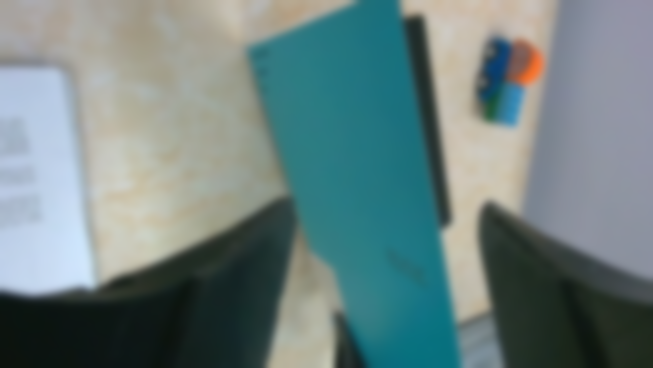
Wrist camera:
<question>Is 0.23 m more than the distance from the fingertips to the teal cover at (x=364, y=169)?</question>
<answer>Yes</answer>
